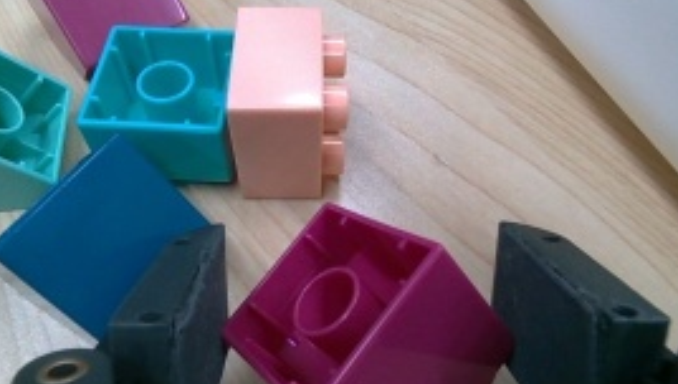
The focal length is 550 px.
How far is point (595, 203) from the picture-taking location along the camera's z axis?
13.6 cm

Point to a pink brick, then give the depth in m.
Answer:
[282, 99], 0.109 m

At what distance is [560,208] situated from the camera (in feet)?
0.443

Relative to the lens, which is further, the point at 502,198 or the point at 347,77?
the point at 347,77

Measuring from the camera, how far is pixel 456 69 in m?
0.161

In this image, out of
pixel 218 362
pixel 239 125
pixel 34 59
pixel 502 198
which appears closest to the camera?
pixel 218 362

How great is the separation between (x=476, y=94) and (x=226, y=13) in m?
0.079

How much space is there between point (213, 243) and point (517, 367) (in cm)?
5.3

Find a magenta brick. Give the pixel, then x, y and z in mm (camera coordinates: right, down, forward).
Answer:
(368, 334), at (4, 18, 70)

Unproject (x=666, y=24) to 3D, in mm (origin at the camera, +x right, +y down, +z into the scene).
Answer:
(68, -35, 120)

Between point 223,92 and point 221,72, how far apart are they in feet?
0.033

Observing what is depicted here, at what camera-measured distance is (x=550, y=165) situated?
0.142m

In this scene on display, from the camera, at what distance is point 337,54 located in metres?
0.122

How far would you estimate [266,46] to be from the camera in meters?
0.117

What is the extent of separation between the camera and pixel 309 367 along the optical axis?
3.15 inches

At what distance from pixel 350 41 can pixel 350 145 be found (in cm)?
3.9

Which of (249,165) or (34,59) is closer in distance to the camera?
(249,165)

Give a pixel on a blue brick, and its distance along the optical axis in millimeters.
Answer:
(94, 231), 97 millimeters

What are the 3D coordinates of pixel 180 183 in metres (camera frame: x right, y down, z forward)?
(-0.039, -0.002, 0.134)

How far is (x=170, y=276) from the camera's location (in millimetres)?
76
